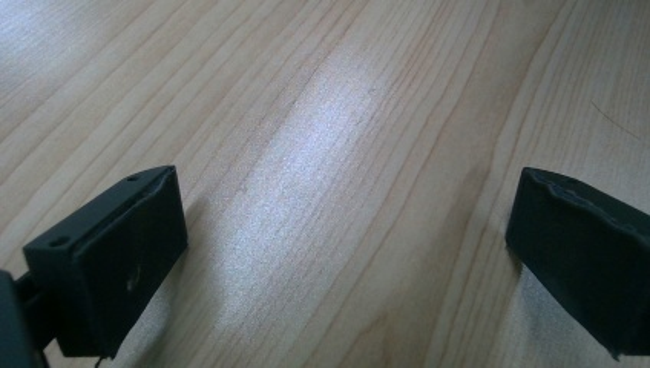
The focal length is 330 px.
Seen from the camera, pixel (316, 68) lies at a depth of 11.9 cm.
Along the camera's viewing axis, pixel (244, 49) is 12.2 cm out.
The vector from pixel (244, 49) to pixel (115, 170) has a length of 6.1 cm.
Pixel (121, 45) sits 12.2 cm from the camera.
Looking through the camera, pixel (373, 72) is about 11.9 cm away.
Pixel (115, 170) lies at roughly 10.3 cm from the camera.
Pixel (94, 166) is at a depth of 10.3 cm.
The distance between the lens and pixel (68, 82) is 11.6 cm.
